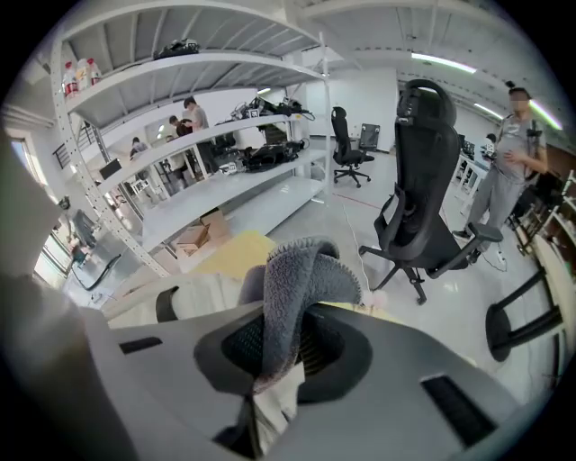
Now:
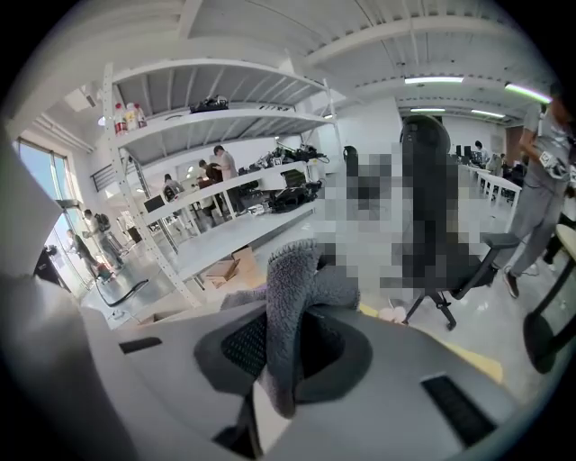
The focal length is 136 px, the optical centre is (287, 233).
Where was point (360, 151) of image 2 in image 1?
[349, 117]
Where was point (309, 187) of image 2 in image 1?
[289, 146]
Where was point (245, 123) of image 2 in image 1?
[219, 70]
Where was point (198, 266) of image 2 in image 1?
[165, 234]
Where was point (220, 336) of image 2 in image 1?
on the gripper
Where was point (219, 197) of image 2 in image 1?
[191, 157]
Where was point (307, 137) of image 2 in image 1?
[292, 91]
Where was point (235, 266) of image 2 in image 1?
[206, 232]
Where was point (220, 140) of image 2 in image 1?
[190, 90]
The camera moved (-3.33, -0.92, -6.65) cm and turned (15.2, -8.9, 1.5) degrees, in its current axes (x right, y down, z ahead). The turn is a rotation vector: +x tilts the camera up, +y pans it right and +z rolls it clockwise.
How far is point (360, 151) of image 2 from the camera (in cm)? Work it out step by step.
In image 1: (349, 117)
Lens distortion: too large to triangulate
Depth by eye ≈ 411.5 cm
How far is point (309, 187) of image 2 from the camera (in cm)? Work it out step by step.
In image 1: (289, 146)
Lens distortion: too large to triangulate
Depth by eye ≈ 157.6 cm
